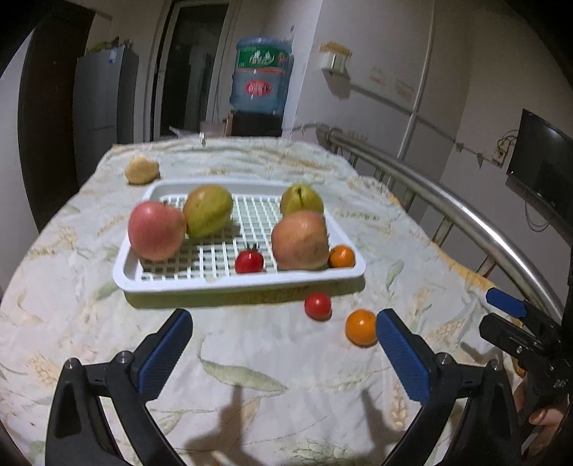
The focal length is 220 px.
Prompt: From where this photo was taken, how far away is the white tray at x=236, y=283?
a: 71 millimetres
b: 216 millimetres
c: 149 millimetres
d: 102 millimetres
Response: b

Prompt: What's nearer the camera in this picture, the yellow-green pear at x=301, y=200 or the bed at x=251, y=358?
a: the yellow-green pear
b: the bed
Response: b

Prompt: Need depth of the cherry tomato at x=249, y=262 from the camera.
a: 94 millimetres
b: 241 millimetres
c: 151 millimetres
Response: b

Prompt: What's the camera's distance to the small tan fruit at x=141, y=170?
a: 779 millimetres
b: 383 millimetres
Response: b

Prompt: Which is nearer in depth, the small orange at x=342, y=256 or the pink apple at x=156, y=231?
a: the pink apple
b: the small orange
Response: a

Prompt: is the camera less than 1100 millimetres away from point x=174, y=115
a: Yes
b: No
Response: b

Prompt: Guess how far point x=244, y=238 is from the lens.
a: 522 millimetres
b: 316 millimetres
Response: b

